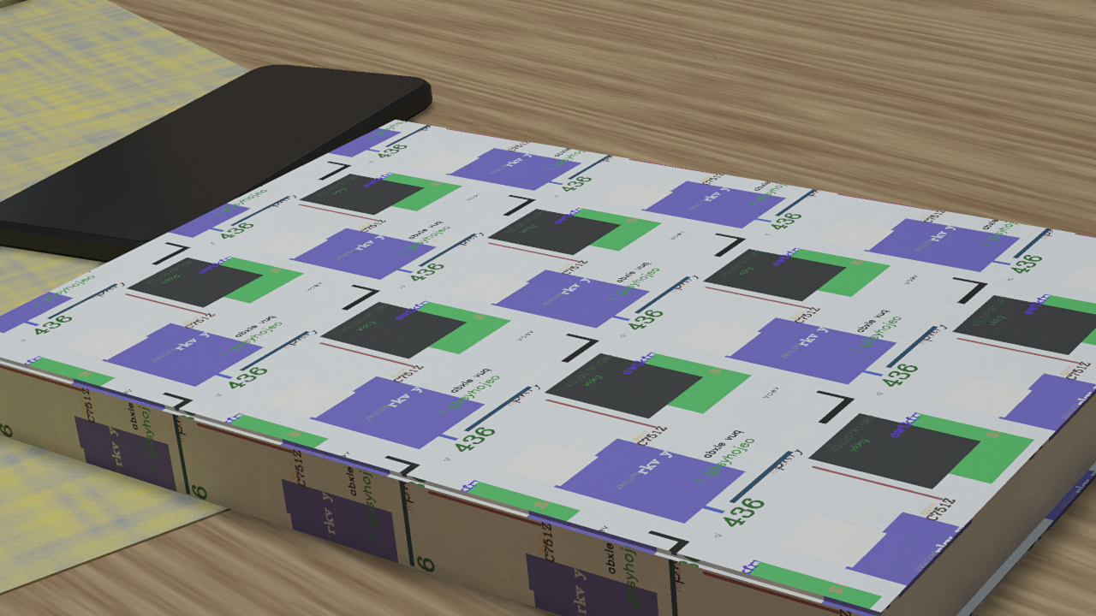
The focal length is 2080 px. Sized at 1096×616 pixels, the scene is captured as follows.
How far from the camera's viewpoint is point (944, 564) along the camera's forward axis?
0.384 metres

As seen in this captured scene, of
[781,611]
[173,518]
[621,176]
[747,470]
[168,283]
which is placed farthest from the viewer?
[621,176]

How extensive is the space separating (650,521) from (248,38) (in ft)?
1.447

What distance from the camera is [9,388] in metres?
0.489

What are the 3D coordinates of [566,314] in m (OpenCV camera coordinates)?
(0.004, 0.001, 0.483)

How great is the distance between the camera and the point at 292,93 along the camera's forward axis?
27.34 inches

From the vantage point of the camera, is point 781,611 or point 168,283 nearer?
point 781,611

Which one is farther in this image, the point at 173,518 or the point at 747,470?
the point at 173,518

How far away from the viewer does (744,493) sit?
401mm

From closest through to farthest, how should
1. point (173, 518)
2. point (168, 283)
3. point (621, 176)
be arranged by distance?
1. point (173, 518)
2. point (168, 283)
3. point (621, 176)

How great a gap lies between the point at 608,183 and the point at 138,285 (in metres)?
0.127

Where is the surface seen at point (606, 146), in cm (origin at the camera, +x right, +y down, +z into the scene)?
(1.8, -5.0, 64.8)

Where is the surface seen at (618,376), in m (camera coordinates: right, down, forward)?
(0.015, 0.015, 0.451)

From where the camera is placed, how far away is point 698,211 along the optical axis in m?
0.534

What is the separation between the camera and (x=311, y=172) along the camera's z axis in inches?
23.02

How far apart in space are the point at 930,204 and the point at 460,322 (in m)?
0.165

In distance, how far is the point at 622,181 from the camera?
0.558 meters

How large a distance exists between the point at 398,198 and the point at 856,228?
12.5 cm

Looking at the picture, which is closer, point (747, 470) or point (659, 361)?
point (747, 470)

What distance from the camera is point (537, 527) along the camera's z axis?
401mm

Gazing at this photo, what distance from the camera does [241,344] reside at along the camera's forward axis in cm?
48.3

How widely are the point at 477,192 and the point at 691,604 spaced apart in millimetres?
200

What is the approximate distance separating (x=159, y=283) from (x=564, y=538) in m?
0.166
